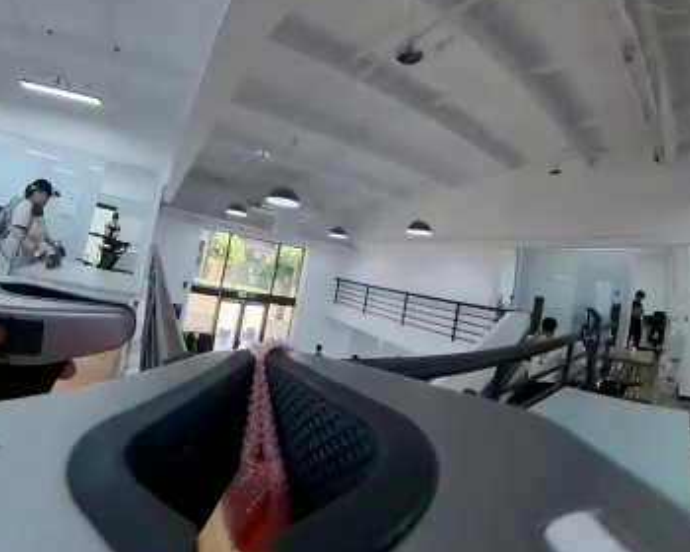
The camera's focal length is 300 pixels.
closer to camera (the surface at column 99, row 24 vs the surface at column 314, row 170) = the surface at column 99, row 24
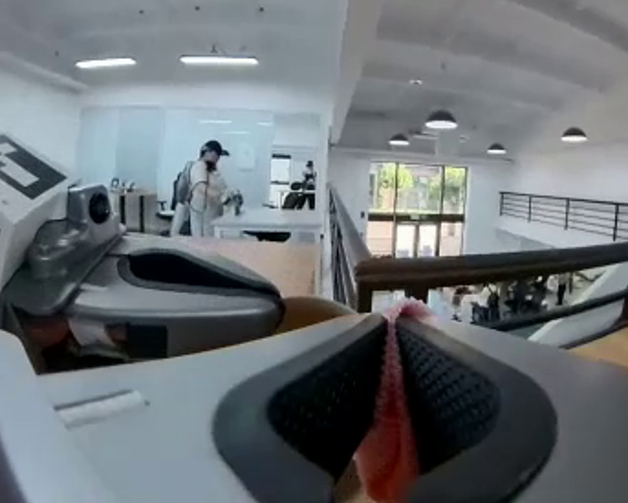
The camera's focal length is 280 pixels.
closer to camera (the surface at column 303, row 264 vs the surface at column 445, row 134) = the surface at column 303, row 264
